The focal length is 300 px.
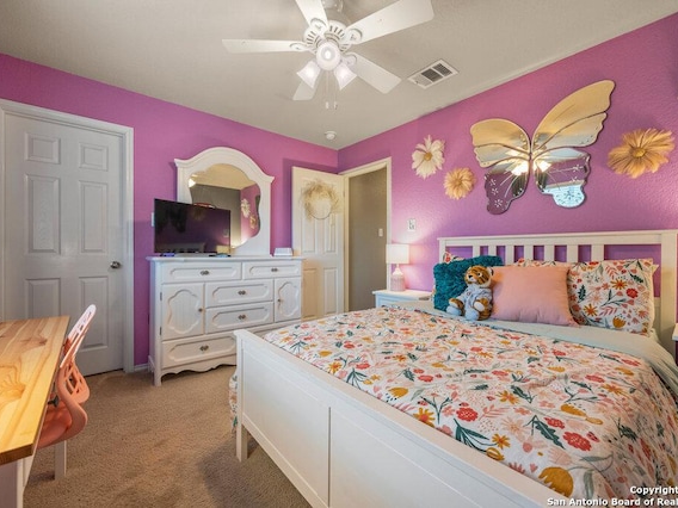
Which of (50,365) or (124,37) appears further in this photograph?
(124,37)

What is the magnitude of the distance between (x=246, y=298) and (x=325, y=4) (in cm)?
234

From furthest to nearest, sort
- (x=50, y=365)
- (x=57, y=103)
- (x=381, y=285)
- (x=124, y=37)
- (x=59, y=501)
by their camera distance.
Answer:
(x=381, y=285)
(x=57, y=103)
(x=124, y=37)
(x=59, y=501)
(x=50, y=365)

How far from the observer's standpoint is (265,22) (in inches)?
73.4

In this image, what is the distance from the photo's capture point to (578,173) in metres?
2.28

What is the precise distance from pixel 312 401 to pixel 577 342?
1.29 metres

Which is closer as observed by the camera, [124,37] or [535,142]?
[124,37]

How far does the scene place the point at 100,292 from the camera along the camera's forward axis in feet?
8.32

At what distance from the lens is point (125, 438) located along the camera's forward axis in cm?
171

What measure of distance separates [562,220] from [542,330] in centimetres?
118

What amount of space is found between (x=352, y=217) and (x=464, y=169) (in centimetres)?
210

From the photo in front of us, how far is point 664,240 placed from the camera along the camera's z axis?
1.90m

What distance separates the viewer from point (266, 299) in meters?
3.01

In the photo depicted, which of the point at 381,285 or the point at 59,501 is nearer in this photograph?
the point at 59,501

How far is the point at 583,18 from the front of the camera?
1940 millimetres

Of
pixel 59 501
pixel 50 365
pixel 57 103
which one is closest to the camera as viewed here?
pixel 50 365

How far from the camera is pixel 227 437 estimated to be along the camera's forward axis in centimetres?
176

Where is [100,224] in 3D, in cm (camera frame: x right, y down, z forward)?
(-208, -26, 253)

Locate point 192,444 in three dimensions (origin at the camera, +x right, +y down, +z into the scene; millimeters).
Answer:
(-841, 1089, 1685)

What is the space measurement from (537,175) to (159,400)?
3.39 m

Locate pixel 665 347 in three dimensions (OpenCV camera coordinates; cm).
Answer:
(201, 58, 195)

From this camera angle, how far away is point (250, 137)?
3.37 m

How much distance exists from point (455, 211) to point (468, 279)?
3.86 feet
